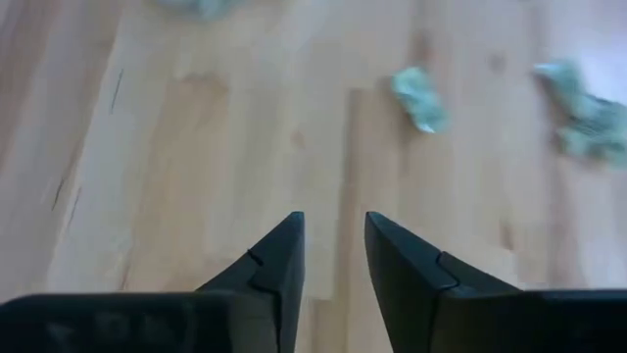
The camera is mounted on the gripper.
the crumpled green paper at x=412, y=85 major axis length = 5.5cm
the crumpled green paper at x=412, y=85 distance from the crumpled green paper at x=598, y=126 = 14.9cm
